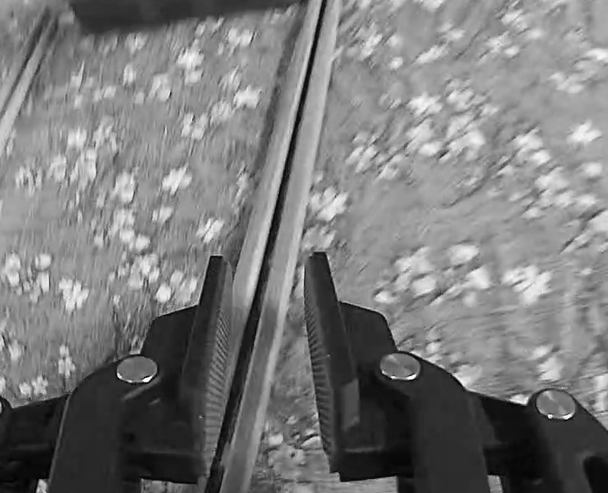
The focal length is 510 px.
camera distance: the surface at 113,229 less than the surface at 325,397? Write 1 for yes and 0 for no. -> 0
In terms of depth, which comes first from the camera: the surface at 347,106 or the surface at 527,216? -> the surface at 527,216
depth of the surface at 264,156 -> approximately 17.7 centimetres
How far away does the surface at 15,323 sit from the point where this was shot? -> approximately 16.4 centimetres
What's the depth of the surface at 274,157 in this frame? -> approximately 16.9 centimetres
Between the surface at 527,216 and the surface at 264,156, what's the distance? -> approximately 9.1 centimetres
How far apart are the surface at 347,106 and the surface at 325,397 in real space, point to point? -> approximately 12.2 centimetres
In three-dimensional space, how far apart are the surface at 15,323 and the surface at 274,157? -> approximately 11.2 centimetres
